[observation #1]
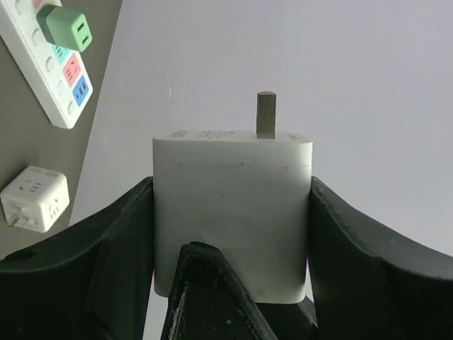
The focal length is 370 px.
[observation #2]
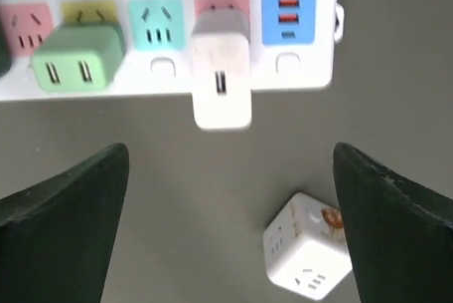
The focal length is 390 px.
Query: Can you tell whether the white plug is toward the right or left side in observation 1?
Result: left
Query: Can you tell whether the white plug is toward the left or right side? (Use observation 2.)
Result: right
